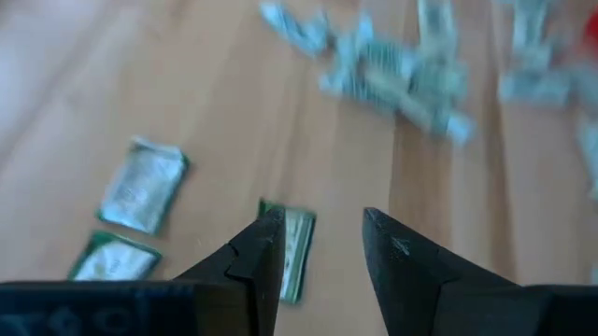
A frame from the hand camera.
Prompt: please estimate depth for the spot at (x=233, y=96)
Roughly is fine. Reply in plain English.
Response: About 0.21 m.

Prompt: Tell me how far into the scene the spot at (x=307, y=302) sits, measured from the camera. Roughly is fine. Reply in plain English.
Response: Estimated at 0.16 m.

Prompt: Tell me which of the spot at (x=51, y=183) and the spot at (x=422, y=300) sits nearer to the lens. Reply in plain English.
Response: The spot at (x=422, y=300) is the nearer one.

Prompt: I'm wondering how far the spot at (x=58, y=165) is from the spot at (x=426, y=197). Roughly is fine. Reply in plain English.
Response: Best guess: 0.23 m.

